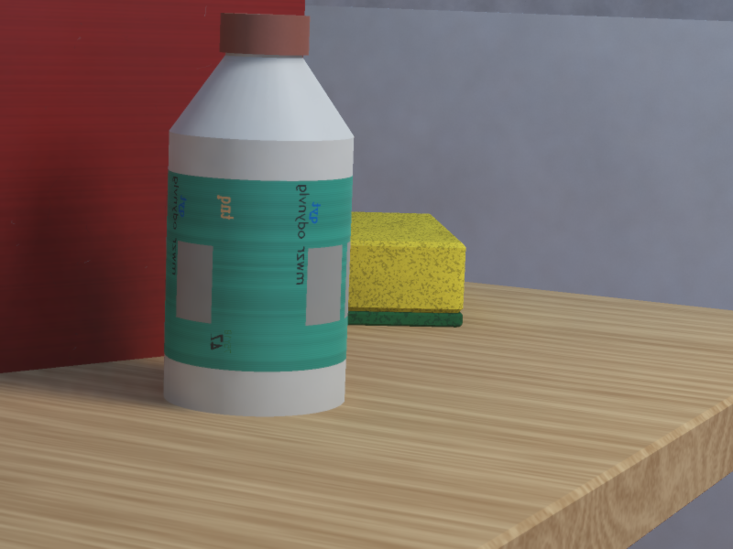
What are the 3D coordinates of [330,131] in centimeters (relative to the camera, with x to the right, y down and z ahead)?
(-1.2, -4.7, 61.2)

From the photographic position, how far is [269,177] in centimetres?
60.1

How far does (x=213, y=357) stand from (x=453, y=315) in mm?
205

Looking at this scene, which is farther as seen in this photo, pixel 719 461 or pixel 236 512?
pixel 719 461

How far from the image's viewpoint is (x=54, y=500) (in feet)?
1.65

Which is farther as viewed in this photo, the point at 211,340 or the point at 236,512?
the point at 211,340

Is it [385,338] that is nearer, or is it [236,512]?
[236,512]

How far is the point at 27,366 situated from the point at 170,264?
0.08 m

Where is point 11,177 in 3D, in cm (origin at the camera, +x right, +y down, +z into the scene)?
(-12.5, -3.4, 65.9)

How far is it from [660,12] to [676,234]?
6.903 feet

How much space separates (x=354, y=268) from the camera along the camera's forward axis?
0.79 m

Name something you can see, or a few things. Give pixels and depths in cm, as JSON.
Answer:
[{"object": "bottle", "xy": [258, 231], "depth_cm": 60.3}]

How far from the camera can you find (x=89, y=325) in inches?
27.05

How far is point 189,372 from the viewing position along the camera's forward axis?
24.33 inches

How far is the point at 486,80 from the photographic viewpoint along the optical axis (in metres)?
1.18

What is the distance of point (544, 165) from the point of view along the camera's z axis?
116.9 centimetres

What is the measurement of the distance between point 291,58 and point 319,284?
0.248 feet

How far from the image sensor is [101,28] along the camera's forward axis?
0.67 m
